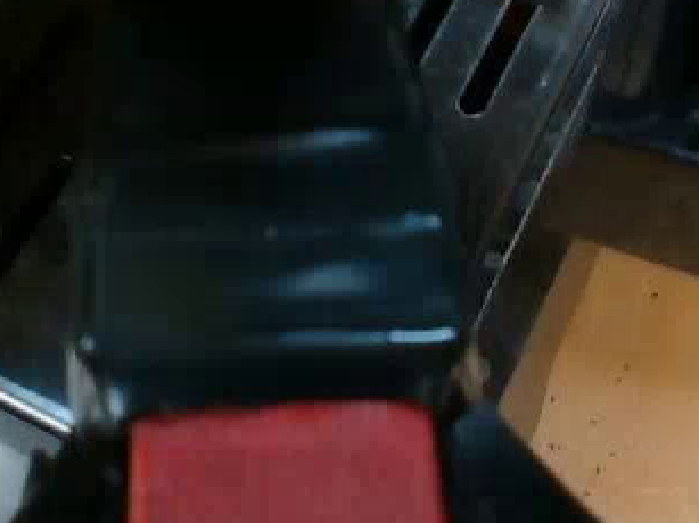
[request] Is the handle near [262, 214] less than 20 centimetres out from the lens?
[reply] Yes
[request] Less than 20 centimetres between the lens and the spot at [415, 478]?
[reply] Yes
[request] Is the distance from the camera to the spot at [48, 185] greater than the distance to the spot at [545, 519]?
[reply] Yes
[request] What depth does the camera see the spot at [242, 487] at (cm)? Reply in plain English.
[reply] Depth: 8.7 centimetres.
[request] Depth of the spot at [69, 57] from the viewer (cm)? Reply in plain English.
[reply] 26.5 centimetres, roughly.
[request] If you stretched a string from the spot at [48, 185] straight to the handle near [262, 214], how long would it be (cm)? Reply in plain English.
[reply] Somewhere around 16.7 centimetres.
